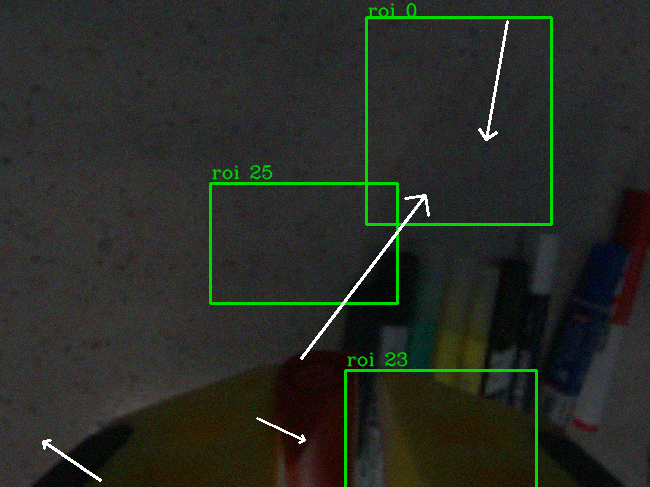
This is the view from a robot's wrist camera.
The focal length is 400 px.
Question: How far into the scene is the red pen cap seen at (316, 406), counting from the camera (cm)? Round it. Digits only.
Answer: 8

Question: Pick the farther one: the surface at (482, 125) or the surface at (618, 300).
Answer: surface at (618, 300)

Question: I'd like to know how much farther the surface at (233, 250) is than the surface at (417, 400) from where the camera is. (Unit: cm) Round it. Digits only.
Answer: 8

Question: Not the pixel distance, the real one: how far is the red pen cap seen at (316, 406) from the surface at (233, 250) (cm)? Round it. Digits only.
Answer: 9

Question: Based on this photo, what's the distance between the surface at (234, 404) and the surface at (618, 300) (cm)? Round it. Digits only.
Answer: 23

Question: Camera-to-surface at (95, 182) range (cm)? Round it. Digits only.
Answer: 14

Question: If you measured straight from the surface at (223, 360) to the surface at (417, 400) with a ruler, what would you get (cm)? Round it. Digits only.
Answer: 11

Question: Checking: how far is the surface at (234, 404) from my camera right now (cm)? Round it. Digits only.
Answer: 7

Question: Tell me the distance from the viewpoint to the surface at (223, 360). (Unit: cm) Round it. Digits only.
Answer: 17

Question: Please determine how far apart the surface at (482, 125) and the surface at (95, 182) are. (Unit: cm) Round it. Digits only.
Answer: 16

